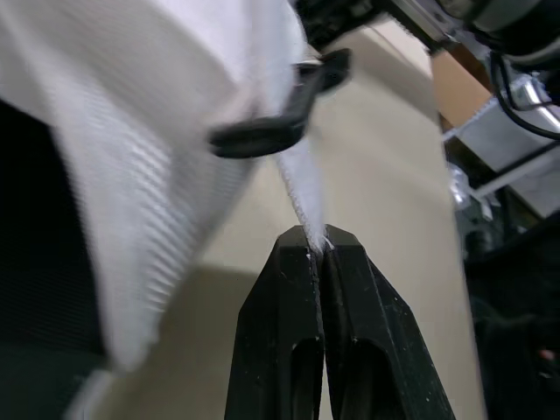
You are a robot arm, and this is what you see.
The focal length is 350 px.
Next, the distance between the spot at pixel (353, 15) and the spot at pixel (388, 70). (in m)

Looks like 0.130 meters.

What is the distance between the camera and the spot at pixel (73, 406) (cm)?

The spot at pixel (73, 406) sits about 6.6 centimeters away.

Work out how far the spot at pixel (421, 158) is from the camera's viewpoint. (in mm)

Close to 247 millimeters.

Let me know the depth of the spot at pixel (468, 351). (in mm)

Maybe 170 millimeters.

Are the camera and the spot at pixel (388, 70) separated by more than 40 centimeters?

No.

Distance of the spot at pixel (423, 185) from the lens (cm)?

The depth is 22.9 centimeters.

